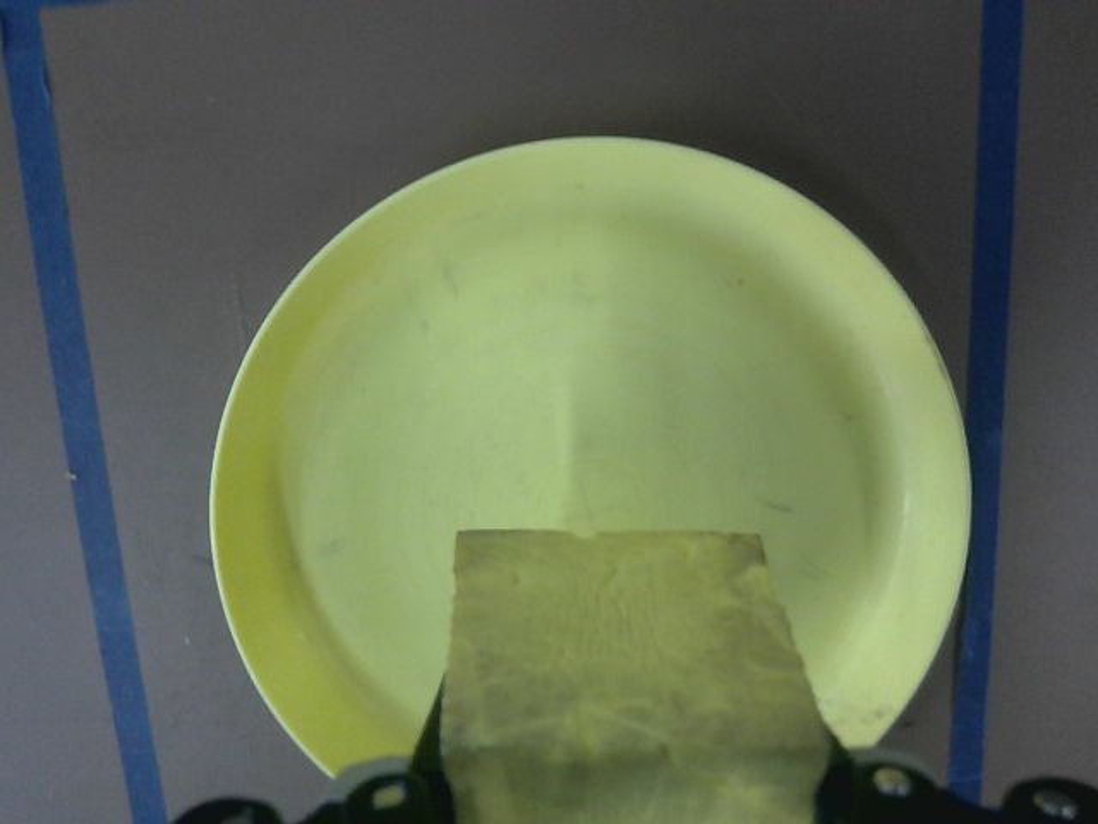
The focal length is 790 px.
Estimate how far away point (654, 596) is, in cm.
14.5
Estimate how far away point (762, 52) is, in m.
0.189
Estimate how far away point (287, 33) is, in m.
0.186
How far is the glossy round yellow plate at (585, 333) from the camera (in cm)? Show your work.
Actual span ~ 18.0 cm
Edge pixels: (214, 466), (961, 429)
Span in pixels = sqrt((961 - 214)**2 + (466 - 429)**2) = 748 px
Distance = focal length * actual span / span in pixels = 790 * 18.0 / 748 = 19.0 cm
